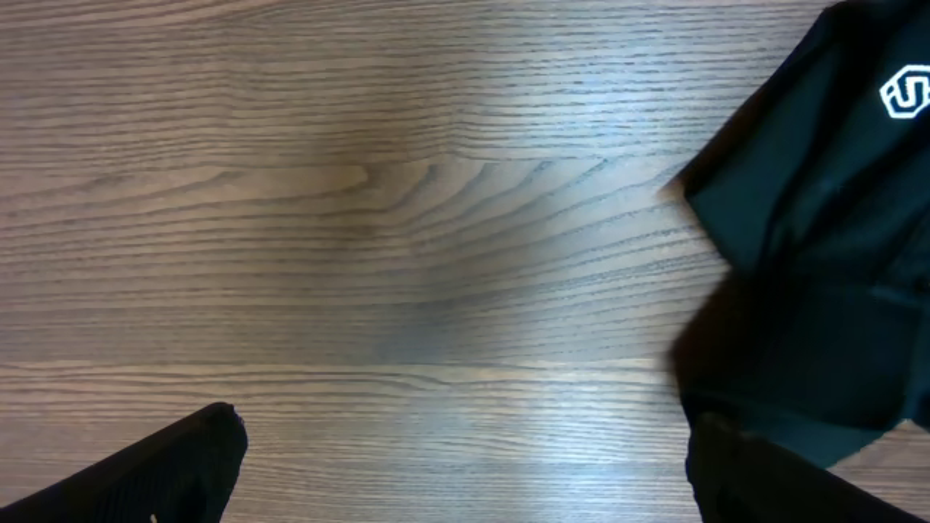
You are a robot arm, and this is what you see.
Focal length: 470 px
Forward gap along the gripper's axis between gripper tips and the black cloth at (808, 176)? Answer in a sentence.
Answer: To be level with the black cloth at (808, 176), the gripper must still advance 170 mm.
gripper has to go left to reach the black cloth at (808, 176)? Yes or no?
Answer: No.
